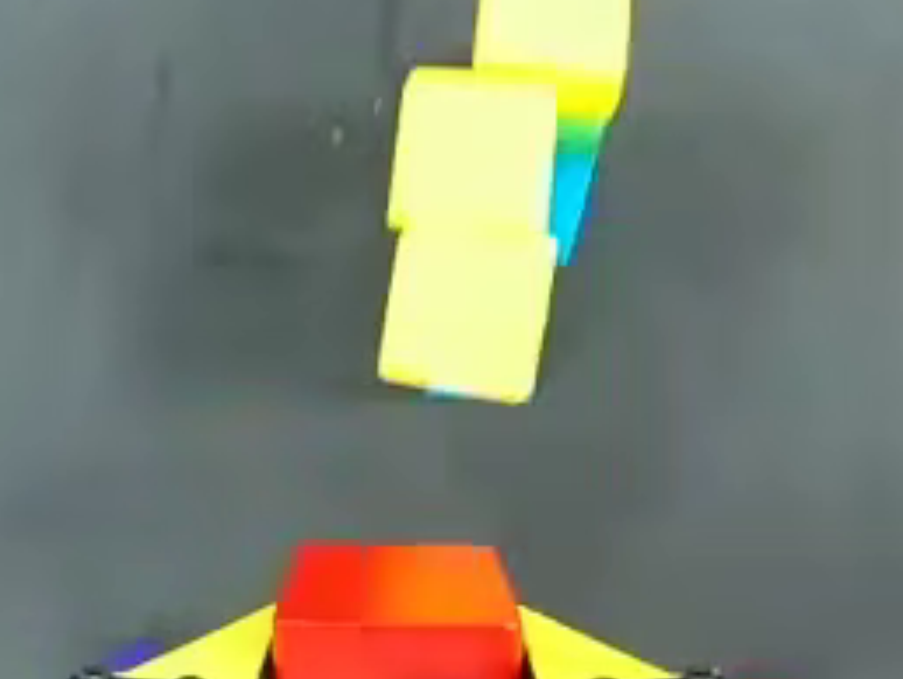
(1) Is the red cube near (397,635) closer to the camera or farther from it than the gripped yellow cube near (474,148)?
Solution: closer
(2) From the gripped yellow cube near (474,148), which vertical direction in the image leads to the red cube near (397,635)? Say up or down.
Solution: down
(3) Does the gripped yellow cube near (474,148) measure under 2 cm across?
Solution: no
